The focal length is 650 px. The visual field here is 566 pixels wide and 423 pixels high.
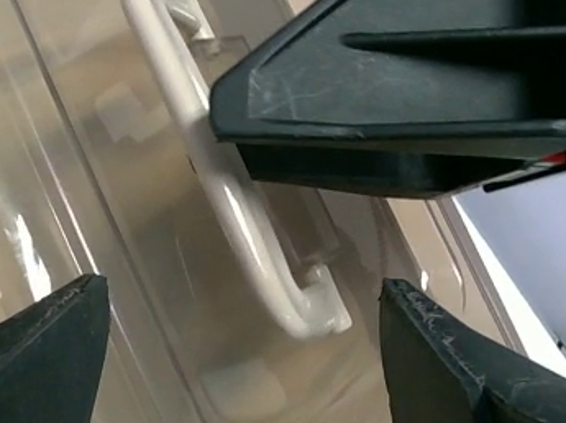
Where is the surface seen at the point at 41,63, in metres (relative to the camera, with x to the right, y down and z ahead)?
(-0.098, -0.060, 0.259)

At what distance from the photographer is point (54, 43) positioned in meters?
0.264

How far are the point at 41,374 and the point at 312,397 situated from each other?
0.201 m

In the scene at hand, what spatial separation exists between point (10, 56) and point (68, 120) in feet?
0.108

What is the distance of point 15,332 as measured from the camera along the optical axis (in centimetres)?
10.4

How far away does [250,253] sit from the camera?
0.167m

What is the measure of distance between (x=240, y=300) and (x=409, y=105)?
6.29 inches

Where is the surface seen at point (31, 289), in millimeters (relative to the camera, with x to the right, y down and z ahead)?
(-91, 28, 231)

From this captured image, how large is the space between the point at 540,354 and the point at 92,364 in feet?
2.054

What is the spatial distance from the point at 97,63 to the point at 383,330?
0.609ft

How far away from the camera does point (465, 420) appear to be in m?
0.085

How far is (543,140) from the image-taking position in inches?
5.47

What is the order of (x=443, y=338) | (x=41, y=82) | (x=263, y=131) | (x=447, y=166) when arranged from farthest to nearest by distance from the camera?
(x=41, y=82) → (x=447, y=166) → (x=263, y=131) → (x=443, y=338)

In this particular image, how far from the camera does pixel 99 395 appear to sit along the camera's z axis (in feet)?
0.761

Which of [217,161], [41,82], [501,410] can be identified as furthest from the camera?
[41,82]

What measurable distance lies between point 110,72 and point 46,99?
0.032 metres

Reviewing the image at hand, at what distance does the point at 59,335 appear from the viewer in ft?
0.374

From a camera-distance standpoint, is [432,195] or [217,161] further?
[432,195]

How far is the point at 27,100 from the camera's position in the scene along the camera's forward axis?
251 millimetres

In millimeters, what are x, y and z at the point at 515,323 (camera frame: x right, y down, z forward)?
(238, 115, 662)

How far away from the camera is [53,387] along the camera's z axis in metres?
0.110

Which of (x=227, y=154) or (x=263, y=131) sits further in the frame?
(x=227, y=154)
